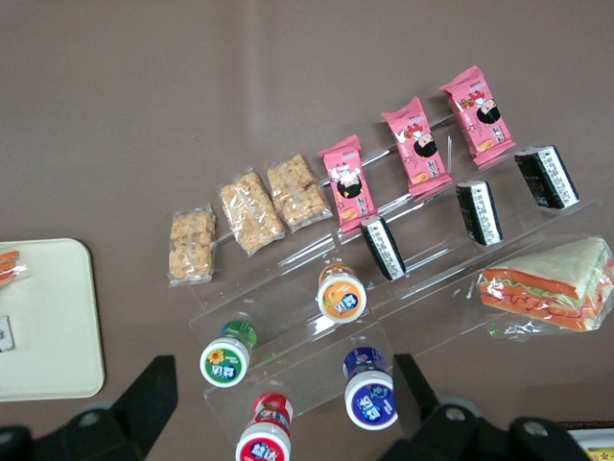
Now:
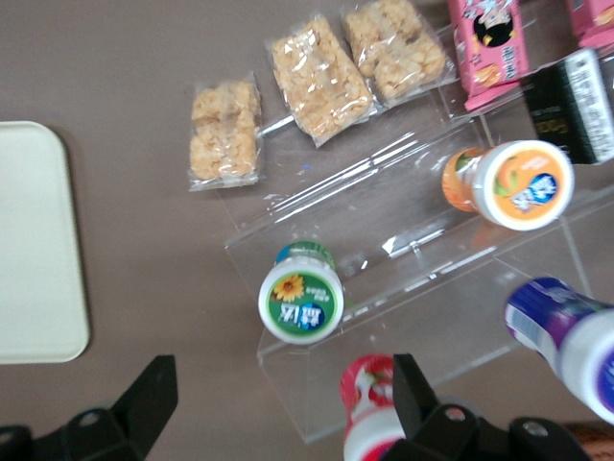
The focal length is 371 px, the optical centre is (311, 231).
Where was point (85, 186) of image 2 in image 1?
[102, 277]
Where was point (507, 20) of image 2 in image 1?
[357, 182]
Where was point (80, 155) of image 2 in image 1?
[99, 257]
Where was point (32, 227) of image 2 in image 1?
[67, 305]
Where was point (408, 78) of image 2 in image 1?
[301, 215]
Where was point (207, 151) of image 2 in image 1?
[179, 260]
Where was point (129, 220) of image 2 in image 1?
[131, 299]
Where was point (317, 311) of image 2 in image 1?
[232, 369]
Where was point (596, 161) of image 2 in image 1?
[391, 279]
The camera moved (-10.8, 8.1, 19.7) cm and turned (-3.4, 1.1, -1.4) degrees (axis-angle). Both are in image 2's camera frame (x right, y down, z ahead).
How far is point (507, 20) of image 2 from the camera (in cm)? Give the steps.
Same point in image 1: (357, 182)
Lens distortion: small
With the camera's turn undone = (357, 182) rotated by (3.4, -1.1, 1.4) degrees = (352, 161)
Parallax in x = 352 − 507 = -155 px
Pixels from centre = 352 − 311 = 41 px
Depth = (focal length × move right − pixels from centre × move ahead) ÷ parallax = (371 × (-10.8) − 41 × 19.7) ÷ (-155) = (-4006.8 − 807.7) ÷ (-155) = -4814.5 ÷ (-155) = 31.1 cm
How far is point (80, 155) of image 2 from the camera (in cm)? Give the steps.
Same point in image 1: (99, 257)
Lens distortion: small
With the camera's turn undone = (99, 257) rotated by (3.4, -1.1, 1.4) degrees = (90, 230)
Parallax in y = 230 − 155 = 75 px
Pixels from centre = 230 − 231 = -1 px
Depth = (focal length × move down − pixels from centre × move ahead) ÷ parallax = (371 × 8.1 − (-1) × 19.7) ÷ 75 = (3005.1 − (-19.7)) ÷ 75 = 3024.8 ÷ 75 = 40.3 cm
